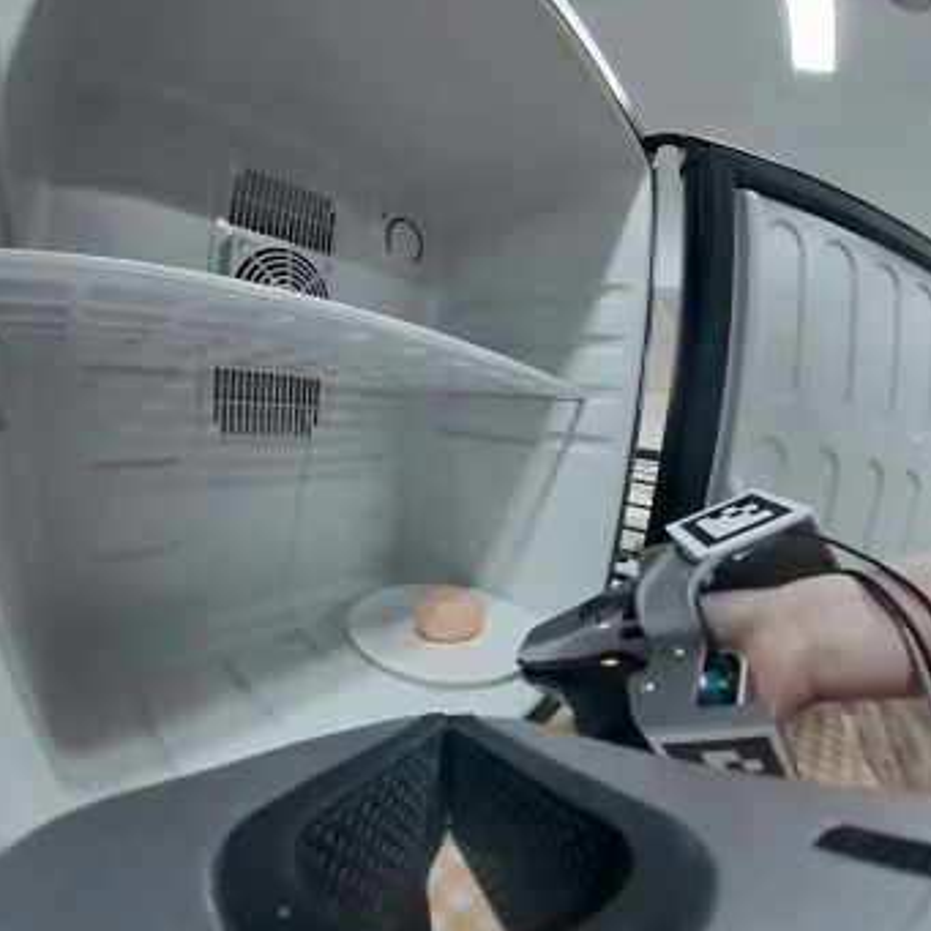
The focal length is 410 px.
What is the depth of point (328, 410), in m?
0.338
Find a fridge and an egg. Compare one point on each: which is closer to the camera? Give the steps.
Fridge: pixel (102, 533), depth ≈ 22.4 cm
Egg: pixel (451, 615), depth ≈ 31.3 cm
Comparison: 22.4 < 31.3
Closer to the camera: fridge
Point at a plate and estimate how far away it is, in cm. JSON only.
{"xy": [405, 642], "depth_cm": 30.4}
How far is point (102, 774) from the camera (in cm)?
15.0
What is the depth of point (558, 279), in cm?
31.0
